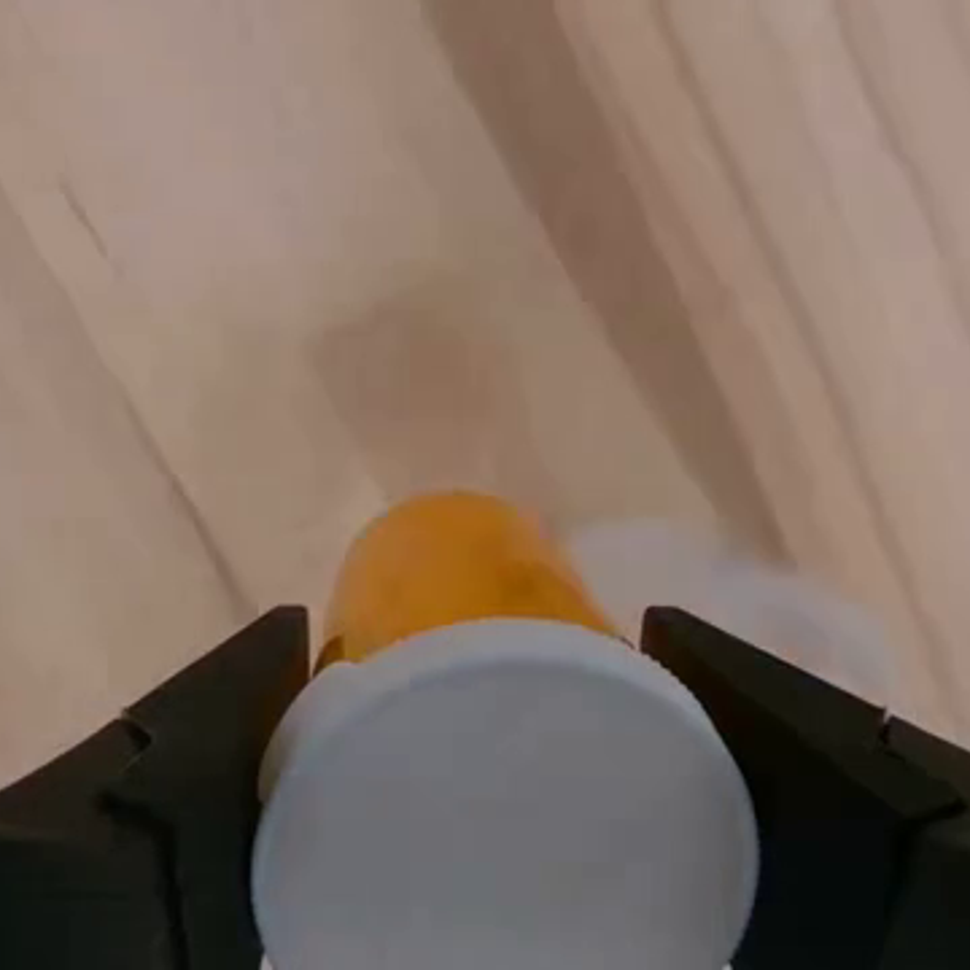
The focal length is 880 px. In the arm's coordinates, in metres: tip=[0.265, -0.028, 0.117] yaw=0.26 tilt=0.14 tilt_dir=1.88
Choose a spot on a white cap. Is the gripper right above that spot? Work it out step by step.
White cap: at (491, 788)
Going straight down, the gripper lands at: (489, 640)
Offset right in the picture ≈ -0.002 m
Offset up in the picture ≈ -0.001 m
Picture right, in the arm's axes = (cos(yaw), sin(yaw)) = (cos(0.26), sin(0.26)) = (0.966, 0.257)
Picture up, in the arm's axes = (-sin(yaw), cos(yaw)) = (-0.257, 0.966)
Move = offset right * picture right + offset up * picture up = -0.002 * (0.966, 0.257) + (-0.001) * (-0.257, 0.966) = (-0.002, -0.001) m
New position = tip + move = (0.265, -0.028) + (-0.002, -0.001) = (0.263, -0.029) m
Distance to move = sqrt((-0.002)^2 + (-0.001)^2) = 0.002 m
Lined up (within 0.02 m)? 0.002 < 0.02, so yes
